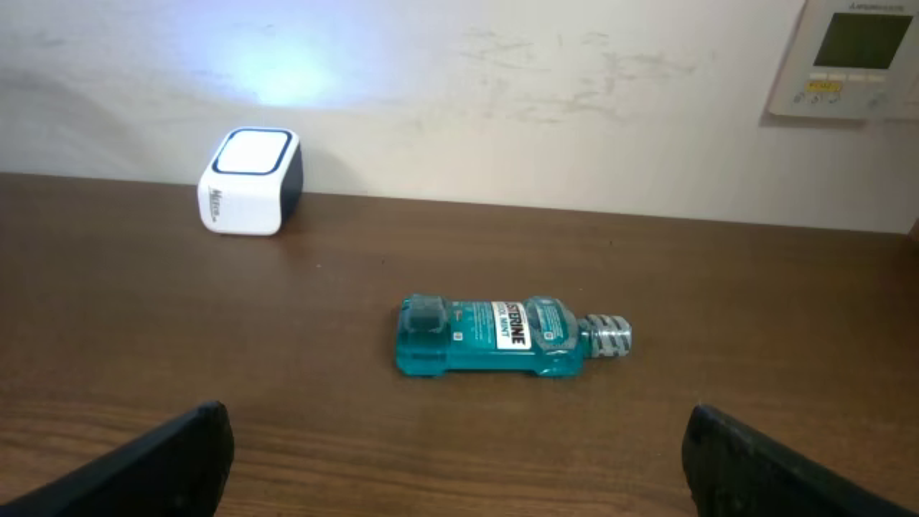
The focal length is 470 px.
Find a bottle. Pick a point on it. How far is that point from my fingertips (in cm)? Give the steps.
Where the fingertips would meet: at (454, 428), depth ~ 9.5 cm
Bottle: at (527, 336), depth ~ 33.3 cm
Ahead = object depth - fingertip depth = 33.3 - 9.5 = 23.8 cm
Right of the fingertips ~ 5.2 cm
Down from the fingertips ~ 2.2 cm
Total distance = sqrt(ahead**2 + right**2 + down**2) = sqrt(23.8**2 + 5.2**2 + 2.2**2) = 24.5 cm
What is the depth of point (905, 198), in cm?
58.9
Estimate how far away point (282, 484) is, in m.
0.262
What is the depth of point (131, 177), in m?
0.649
